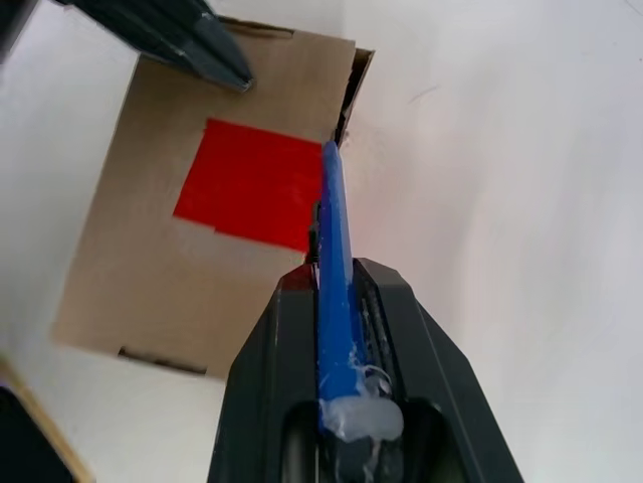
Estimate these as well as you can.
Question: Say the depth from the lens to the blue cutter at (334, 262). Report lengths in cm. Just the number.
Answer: 8.0

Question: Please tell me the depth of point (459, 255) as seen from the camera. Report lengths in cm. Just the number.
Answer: 20.7

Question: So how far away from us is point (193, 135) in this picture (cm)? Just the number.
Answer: 14.0

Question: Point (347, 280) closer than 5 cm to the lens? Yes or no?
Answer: No.

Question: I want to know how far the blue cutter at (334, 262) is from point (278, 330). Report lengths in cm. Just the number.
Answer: 2.1

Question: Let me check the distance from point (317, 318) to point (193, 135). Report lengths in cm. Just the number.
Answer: 9.8

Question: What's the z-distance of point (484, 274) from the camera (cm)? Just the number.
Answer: 20.5

